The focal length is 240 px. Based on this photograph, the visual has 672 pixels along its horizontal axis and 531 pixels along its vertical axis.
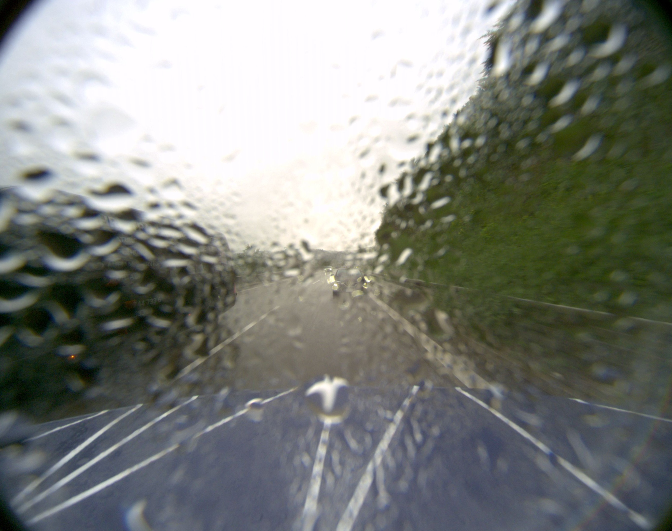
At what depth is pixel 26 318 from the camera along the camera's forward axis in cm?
232

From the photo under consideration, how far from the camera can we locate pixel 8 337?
216 cm

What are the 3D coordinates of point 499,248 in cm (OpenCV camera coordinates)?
(567, -68, 825)

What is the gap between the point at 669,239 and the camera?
3.54m

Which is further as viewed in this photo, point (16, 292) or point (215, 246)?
point (215, 246)

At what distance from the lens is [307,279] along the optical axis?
95.0 feet

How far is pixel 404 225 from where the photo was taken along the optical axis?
3894cm

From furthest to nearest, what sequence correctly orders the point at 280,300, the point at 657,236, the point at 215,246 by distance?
1. the point at 280,300
2. the point at 215,246
3. the point at 657,236

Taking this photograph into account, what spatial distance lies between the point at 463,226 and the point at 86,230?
15958mm

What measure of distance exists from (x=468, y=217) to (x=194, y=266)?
1479cm

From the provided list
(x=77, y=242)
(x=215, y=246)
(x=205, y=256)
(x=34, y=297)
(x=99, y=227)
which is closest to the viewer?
(x=34, y=297)

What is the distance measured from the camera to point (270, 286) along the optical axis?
769 inches

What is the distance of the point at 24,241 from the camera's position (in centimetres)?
235

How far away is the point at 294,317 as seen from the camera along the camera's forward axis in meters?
7.80

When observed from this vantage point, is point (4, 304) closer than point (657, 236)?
Yes

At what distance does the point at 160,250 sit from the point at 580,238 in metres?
7.25

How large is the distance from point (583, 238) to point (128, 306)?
728 cm

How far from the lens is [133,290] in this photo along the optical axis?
11.7 ft

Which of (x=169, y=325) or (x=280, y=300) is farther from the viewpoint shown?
(x=280, y=300)

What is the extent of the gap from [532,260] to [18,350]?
7229 millimetres

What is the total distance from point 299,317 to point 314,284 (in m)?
13.3

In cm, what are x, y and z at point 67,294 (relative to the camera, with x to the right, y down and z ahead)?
(-308, 30, 269)

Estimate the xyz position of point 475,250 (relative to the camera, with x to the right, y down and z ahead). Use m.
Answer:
(6.52, -0.83, 11.18)
